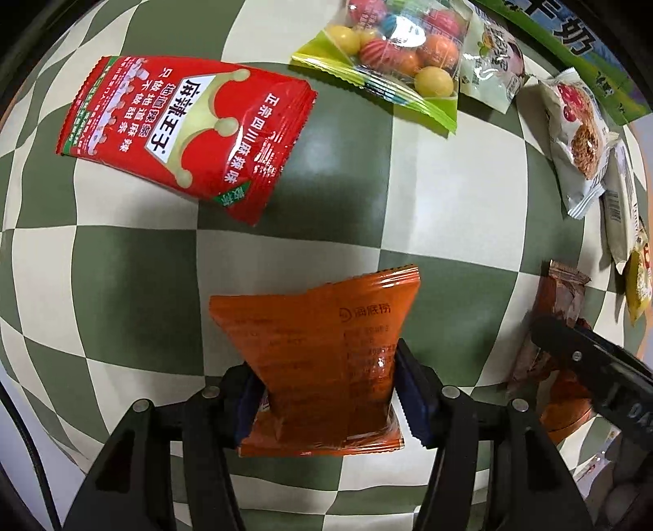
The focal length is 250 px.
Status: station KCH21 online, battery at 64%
**Question:** what depth is the orange snack packet at x=322, y=347 at
Round it.
**Answer:** Approximately 0.08 m

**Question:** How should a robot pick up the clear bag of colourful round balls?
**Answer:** Grip it gently by its flat green sealed edge so the round pieces inside aren't crushed.

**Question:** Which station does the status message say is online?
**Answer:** The station that is online is KCH21.

**Question:** Checking: how far is the surface at x=180, y=356 from the orange snack packet at x=322, y=347? Round it.
**Answer:** Approximately 0.08 m

**Question:** does the surface at x=391, y=117 sit closer to the lens than the surface at x=217, y=371 does
**Answer:** Yes

**Question:** Estimate the camera's range to the surface at x=254, y=311. Round it.
**Answer:** Approximately 0.08 m

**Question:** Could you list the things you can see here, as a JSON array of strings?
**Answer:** ["red packet with white lettering", "orange packet", "clear bag of colourful round balls", "small white and green packet", "green packet", "white packet with a food picture", "white packet", "yellow packet", "brown packet", "green and white checked surface", "black gripper jaws"]

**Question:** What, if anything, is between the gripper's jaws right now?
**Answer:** An orange plastic snack packet is between the two black jaws.

